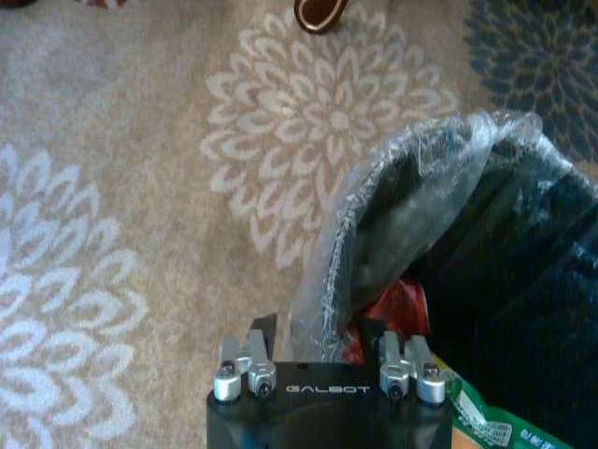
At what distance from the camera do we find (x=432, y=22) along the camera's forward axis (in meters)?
0.69

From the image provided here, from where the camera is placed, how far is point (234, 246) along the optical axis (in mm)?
494

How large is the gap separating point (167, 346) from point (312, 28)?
1.801 ft

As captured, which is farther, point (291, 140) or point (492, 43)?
point (492, 43)

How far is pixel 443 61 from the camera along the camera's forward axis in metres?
0.66

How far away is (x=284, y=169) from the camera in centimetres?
56.4

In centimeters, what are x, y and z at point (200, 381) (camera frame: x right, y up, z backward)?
(-14.1, -15.9, -41.9)

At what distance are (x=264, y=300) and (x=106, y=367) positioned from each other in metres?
0.23

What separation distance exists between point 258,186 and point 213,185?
7.8 centimetres

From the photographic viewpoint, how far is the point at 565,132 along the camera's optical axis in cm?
61.8

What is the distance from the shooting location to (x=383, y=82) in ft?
2.07

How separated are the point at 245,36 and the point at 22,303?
53.0cm

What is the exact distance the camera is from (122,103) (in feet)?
1.82

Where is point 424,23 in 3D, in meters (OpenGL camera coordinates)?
(0.277, 0.346, -0.687)

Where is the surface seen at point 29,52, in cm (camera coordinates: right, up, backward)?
(-51.4, 24.6, -57.2)

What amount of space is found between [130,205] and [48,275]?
135 millimetres

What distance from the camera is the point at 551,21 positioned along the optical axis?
724mm

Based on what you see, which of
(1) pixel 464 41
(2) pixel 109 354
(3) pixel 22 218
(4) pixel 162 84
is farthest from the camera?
(1) pixel 464 41

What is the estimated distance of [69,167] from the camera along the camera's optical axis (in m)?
0.51

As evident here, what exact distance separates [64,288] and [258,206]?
303 millimetres

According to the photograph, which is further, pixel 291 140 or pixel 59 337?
pixel 291 140

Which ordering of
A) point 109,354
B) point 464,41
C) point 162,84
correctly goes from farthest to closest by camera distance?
point 464,41 > point 162,84 > point 109,354
